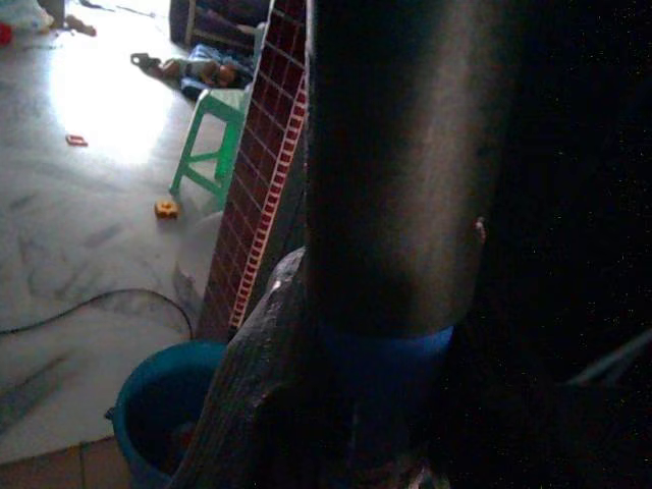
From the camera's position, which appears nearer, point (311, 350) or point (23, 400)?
point (311, 350)

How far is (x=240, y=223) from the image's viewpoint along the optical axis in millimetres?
808

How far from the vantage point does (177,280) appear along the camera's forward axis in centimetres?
119.9

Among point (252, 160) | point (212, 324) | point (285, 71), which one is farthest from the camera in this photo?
point (212, 324)

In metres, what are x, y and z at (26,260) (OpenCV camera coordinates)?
(-0.807, 0.058, 1.127)

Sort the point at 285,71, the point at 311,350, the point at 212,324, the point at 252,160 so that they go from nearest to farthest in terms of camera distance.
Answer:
the point at 311,350
the point at 285,71
the point at 252,160
the point at 212,324

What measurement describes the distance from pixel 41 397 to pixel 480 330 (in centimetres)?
105.7

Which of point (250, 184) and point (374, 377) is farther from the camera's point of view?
point (250, 184)

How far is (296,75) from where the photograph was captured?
59.2 cm

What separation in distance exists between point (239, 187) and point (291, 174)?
16.7cm

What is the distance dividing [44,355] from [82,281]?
0.249m

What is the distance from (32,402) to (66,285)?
338mm

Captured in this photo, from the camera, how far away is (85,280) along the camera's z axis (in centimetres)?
113.9

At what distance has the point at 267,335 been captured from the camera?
6.1 cm

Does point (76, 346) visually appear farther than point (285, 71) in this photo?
Yes

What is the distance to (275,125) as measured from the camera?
25.94 inches

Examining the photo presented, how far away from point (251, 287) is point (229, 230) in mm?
139

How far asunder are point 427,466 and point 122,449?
2.304ft

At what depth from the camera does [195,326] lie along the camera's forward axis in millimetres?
1126

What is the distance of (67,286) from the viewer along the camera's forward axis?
3.619 ft

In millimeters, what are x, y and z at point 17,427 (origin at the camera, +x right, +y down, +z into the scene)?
(-598, 369, 814)

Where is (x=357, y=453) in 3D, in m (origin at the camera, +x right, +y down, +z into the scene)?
(0.005, 0.034, 0.066)

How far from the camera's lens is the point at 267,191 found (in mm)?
698
